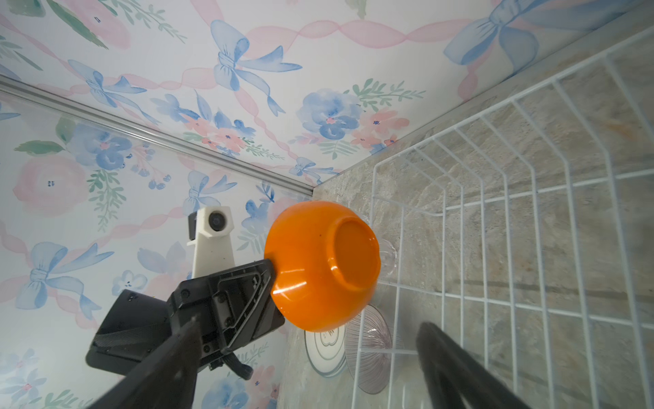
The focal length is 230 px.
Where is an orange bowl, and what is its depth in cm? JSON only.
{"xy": [321, 252], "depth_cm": 17.1}
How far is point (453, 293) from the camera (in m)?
0.314
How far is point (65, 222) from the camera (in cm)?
59.0
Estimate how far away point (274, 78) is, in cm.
43.7
